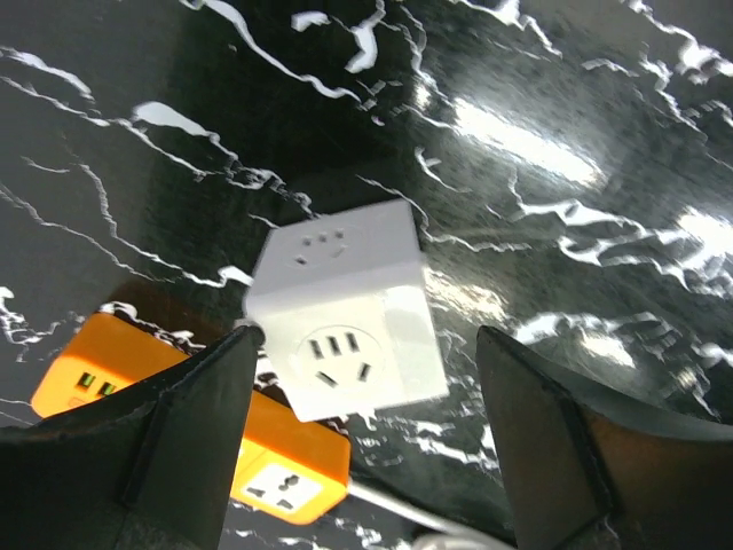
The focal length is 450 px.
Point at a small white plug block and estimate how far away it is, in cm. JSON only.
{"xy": [337, 300], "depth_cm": 14.3}
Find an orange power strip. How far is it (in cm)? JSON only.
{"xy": [291, 474], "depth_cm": 23.5}
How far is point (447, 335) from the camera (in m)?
0.225
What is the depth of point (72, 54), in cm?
15.6
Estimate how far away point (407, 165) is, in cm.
17.9
